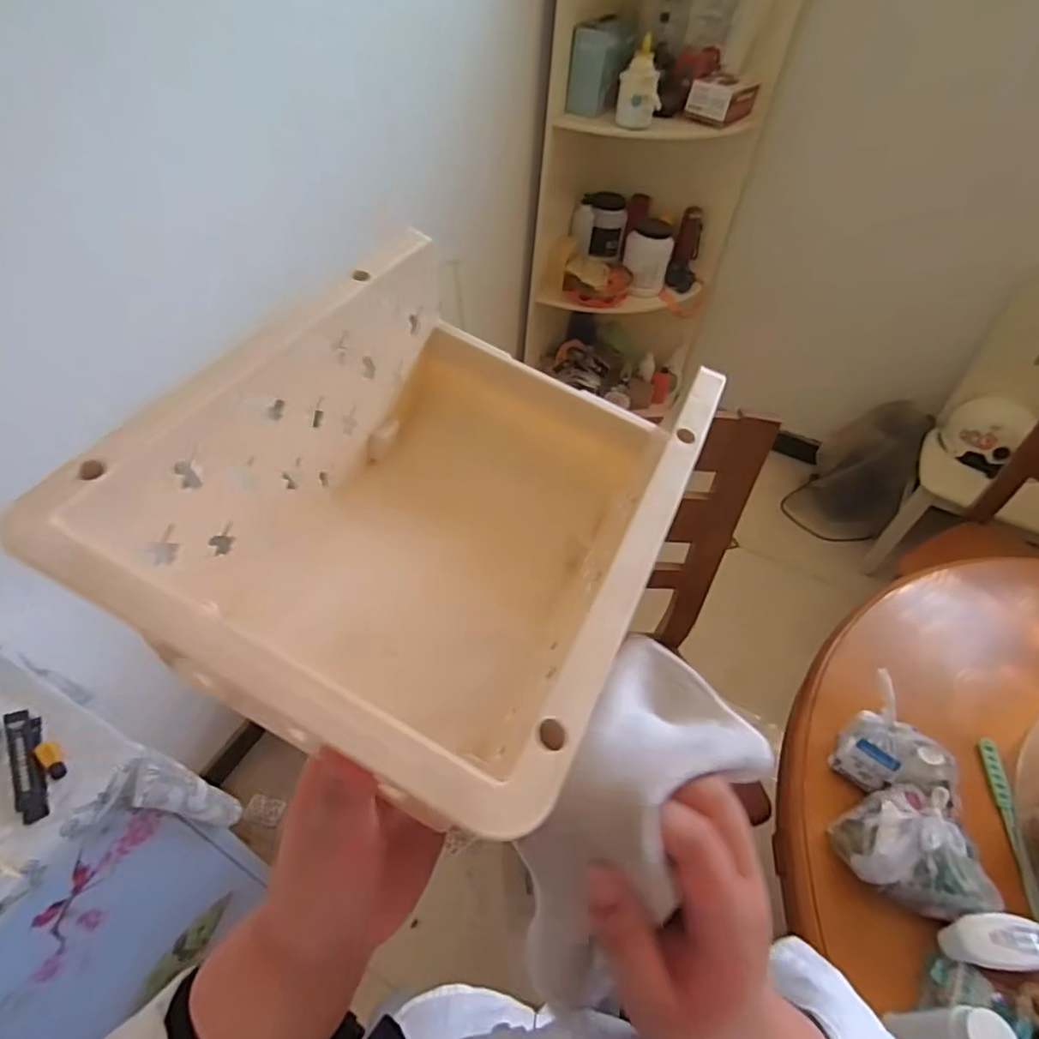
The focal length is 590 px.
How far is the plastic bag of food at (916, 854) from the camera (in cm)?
69.5
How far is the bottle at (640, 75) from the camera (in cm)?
153.5
